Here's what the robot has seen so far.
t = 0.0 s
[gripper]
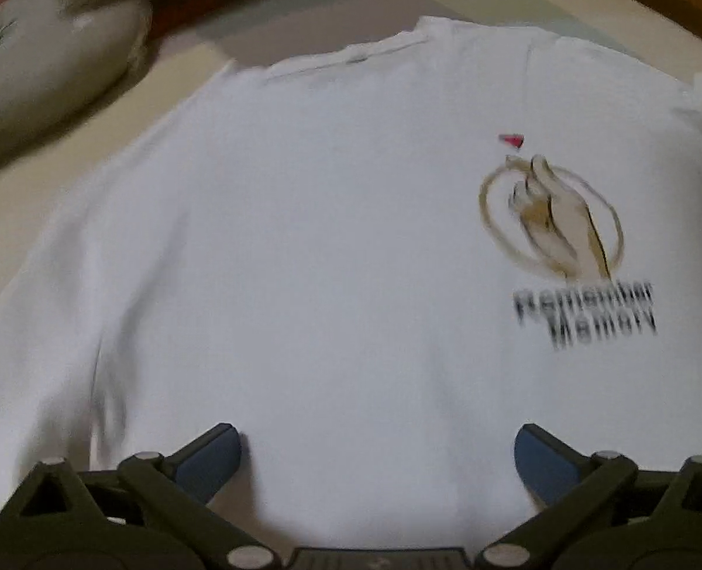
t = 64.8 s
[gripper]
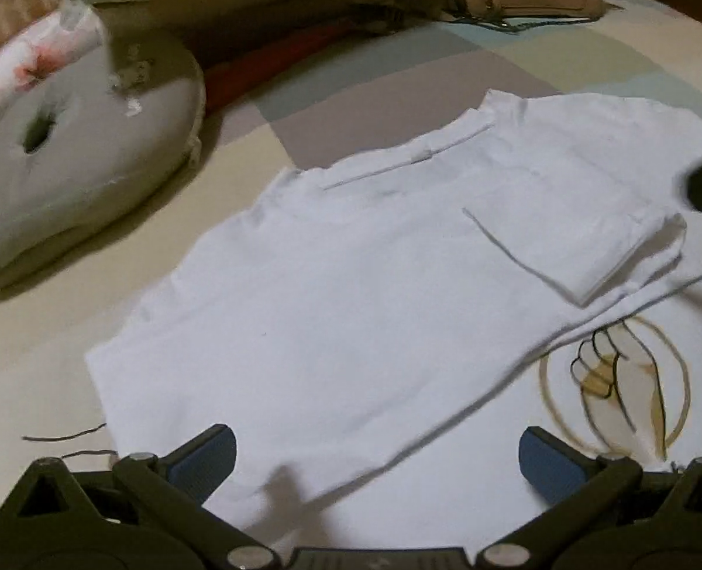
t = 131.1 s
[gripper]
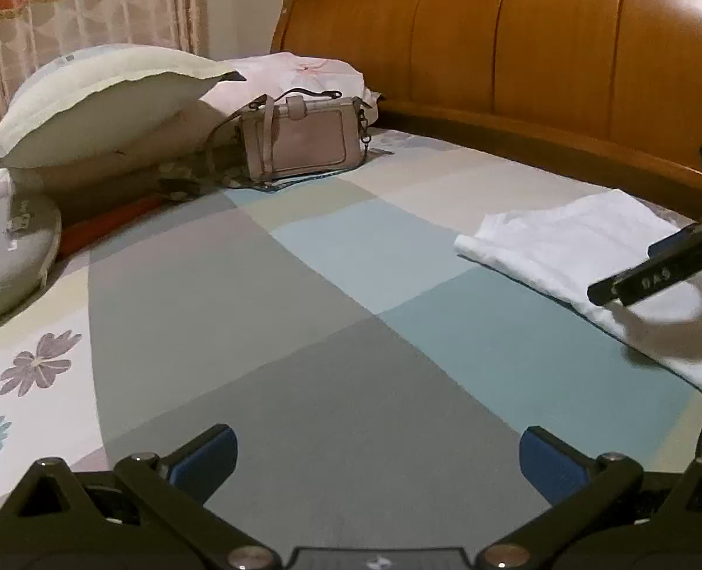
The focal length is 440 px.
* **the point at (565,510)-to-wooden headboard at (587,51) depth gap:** 505 mm.
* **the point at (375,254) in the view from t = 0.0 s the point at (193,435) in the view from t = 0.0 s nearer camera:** The point at (193,435) in the view from t = 0.0 s.
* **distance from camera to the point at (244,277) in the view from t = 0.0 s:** 184 mm.
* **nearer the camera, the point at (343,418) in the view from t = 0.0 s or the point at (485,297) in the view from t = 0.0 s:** The point at (343,418) in the view from t = 0.0 s.
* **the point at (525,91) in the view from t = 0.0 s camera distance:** 271 mm.
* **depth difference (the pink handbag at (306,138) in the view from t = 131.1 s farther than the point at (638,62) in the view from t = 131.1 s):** 228 mm.
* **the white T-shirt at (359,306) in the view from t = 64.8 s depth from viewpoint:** 220 mm.
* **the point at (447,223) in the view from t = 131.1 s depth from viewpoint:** 509 mm.
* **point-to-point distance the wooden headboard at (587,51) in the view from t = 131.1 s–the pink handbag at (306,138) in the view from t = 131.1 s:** 509 mm.
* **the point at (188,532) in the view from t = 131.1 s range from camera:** 64 mm.
